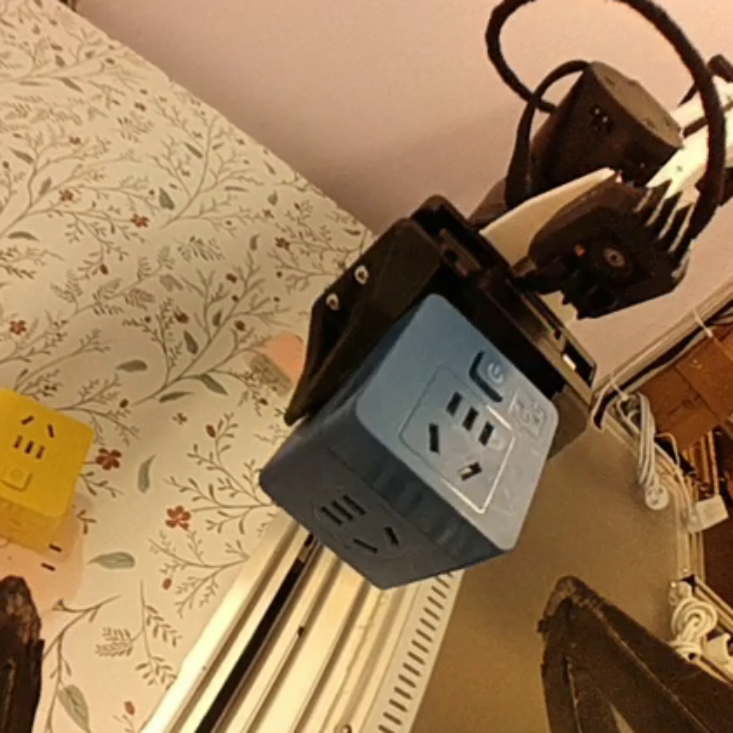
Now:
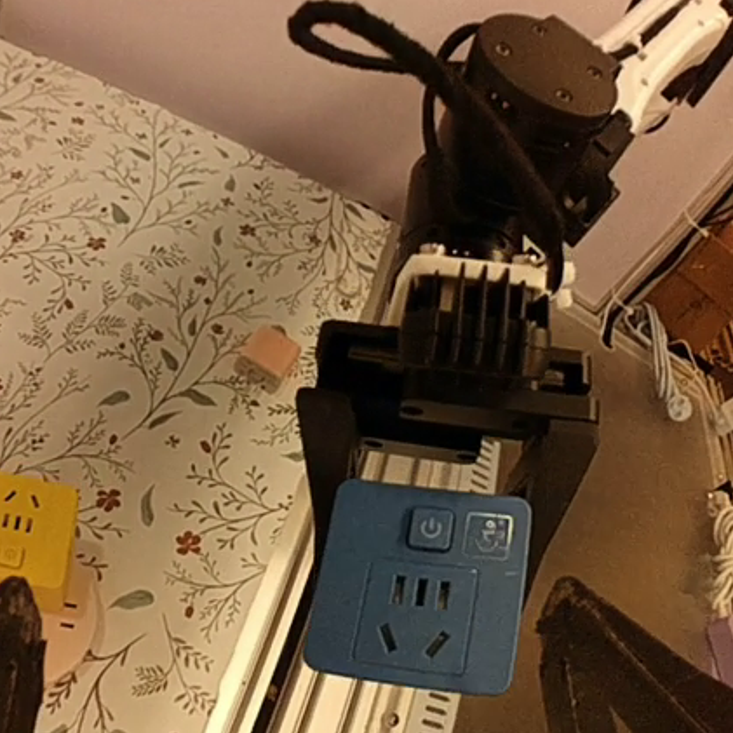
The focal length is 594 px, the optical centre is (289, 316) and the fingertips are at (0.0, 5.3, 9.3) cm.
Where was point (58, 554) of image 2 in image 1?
[63, 486]
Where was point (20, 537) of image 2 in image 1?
[29, 461]
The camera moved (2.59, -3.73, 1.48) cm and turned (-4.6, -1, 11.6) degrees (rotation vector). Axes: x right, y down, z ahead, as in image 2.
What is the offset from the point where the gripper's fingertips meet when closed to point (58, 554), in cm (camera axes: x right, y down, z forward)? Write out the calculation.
In image 1: (63, 486)
Lens distortion: too large to triangulate
Depth by eye ≈ 27.1 cm
Right of the camera ≈ -11.8 cm
Down from the camera ≈ 12.1 cm
From the fingertips = (right, down, depth) − fingertips = (-11.8, 12.1, 27.1) − (0.0, 5.3, 9.3) = (-11.8, 6.8, 17.8) cm
If I closed now, would that point be between the fingertips? no
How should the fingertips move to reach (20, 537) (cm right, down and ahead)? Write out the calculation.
In image 1: (29, 461)
Lens distortion: too large to triangulate
Depth by eye ≈ 26.9 cm
Right of the camera ≈ -13.8 cm
Down from the camera ≈ 11.3 cm
From the fingertips = (right, down, depth) − fingertips = (-13.8, 11.3, 26.9) − (0.0, 5.3, 9.3) = (-13.8, 6.0, 17.6) cm
If I closed now, would that point be between the fingertips? no
